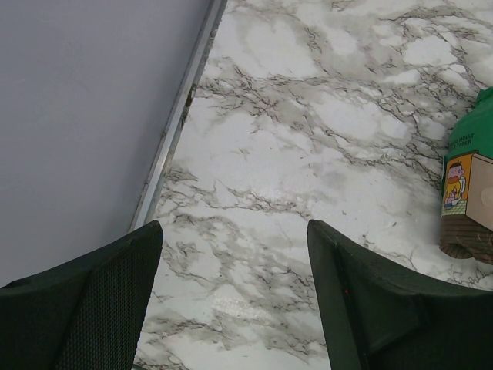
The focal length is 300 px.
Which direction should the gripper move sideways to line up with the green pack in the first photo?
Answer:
right
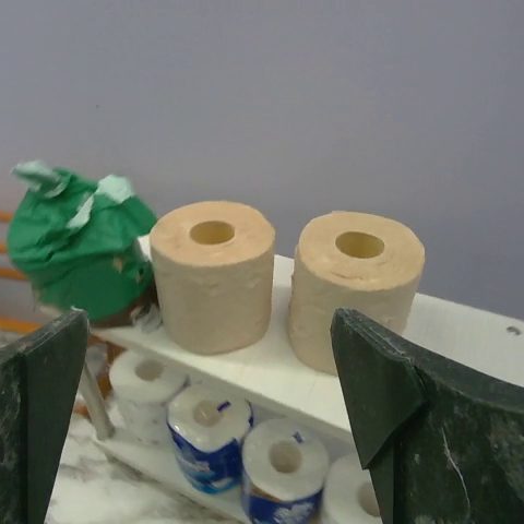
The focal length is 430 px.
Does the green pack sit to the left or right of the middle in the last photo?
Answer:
left
